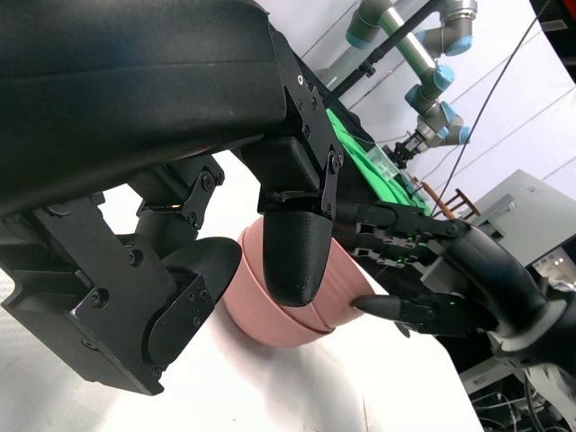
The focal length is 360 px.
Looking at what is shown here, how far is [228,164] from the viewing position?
0.538 metres

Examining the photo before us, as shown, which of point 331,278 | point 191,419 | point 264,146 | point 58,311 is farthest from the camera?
point 331,278

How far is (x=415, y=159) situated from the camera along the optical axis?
6.452ft

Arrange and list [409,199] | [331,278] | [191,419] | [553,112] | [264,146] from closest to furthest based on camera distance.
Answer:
[264,146] → [191,419] → [331,278] → [409,199] → [553,112]

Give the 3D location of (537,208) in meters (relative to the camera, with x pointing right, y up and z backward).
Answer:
(1.023, 0.032, -1.478)

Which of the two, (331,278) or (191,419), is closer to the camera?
(191,419)

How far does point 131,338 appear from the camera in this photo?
0.277 ft

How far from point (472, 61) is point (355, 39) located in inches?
28.69

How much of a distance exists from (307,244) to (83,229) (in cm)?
8.0

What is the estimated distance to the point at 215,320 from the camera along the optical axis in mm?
294

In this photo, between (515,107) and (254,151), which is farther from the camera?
(515,107)

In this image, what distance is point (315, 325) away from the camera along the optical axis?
286 mm

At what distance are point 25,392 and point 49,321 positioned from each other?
0.129 meters

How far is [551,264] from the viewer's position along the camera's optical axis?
1376 millimetres

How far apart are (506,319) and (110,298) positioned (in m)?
0.296

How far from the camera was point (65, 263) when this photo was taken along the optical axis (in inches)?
2.92

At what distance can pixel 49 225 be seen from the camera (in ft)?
0.219

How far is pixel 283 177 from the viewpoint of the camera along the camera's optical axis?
0.130 m

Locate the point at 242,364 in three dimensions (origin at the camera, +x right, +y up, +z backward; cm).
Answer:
(-4.0, -12.0, -28.5)

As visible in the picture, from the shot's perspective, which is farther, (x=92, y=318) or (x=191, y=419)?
(x=191, y=419)

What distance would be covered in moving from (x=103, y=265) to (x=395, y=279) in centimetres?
110.0

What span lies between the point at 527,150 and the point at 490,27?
68.7 centimetres

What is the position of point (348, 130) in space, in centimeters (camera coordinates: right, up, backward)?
(20.7, 32.0, -132.6)
